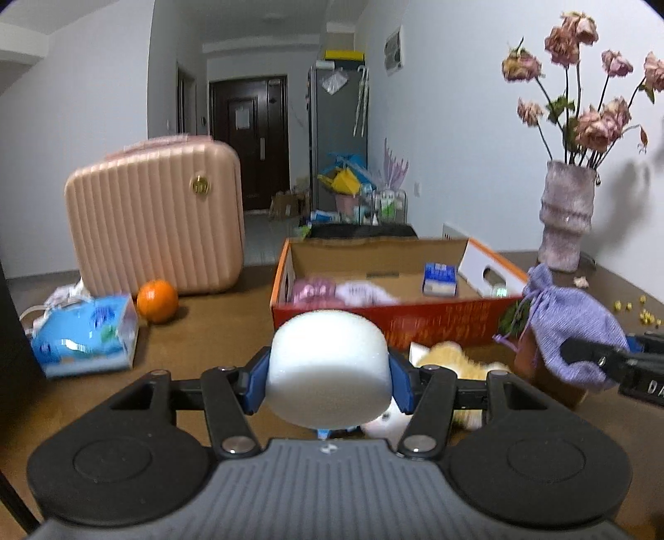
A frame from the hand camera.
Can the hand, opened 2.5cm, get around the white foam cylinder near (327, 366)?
No
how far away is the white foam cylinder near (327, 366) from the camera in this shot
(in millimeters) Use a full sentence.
From where the picture was taken, the white foam cylinder near (327, 366) is about 117mm away.
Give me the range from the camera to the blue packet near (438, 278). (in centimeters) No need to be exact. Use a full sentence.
The blue packet near (438, 278) lies at roughly 47cm from the camera.
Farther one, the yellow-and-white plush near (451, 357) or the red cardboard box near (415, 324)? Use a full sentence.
As for the yellow-and-white plush near (451, 357) and the red cardboard box near (415, 324), the farther away is the red cardboard box.
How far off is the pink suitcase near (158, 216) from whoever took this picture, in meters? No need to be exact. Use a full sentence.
The estimated depth of the pink suitcase near (158, 216) from the camera is 0.41m.
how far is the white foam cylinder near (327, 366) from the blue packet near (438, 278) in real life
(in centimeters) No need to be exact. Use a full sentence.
The 3D distance between the blue packet near (438, 278) and the white foam cylinder near (327, 366) comes to 40cm.
